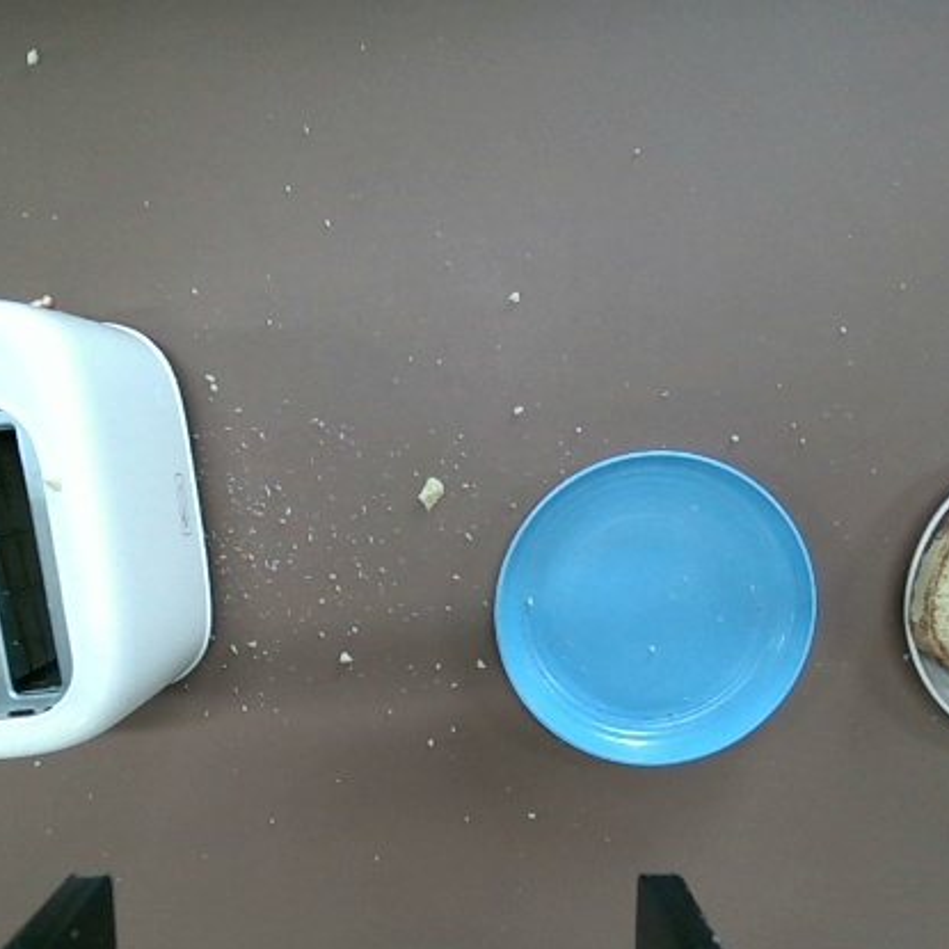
Q1. Would the gripper still be short of the blue plate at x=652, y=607 after advancing 29 cm in the direction it points?
A) No
B) Yes
A1. B)

Q2. What left-right shift would put the TCP in line with the blue plate?
A) 14.8 cm left
B) 14.8 cm right
A2. B)

Q3. how much up/down does the arm need to go, in the end effector's frame, to face the toaster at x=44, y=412 straight on
A) 10.8 cm down
B) 10.8 cm up
A3. B)

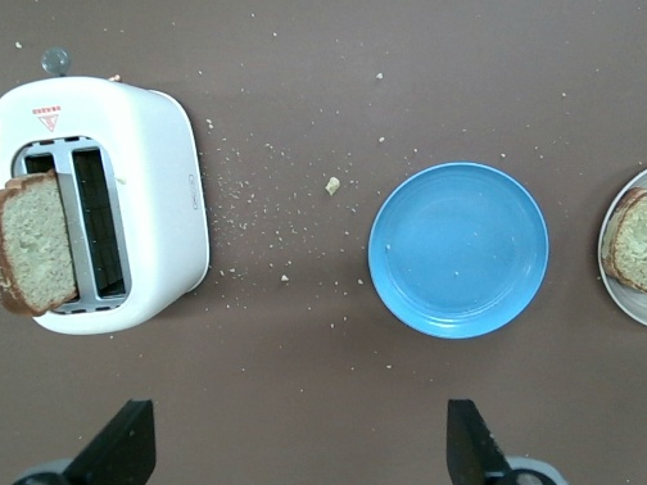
Q4. Would the gripper still be short of the toaster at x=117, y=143 after advancing 50 cm in the direction it points?
A) Yes
B) No
A4. B)

Q5. What left-right shift would put the TCP in line with the blue plate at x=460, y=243?
A) 15.2 cm left
B) 15.2 cm right
A5. B)

Q6. how much up/down does the arm need to go, in the end effector's frame, to face the blue plate straight on
A6. 0.4 cm up

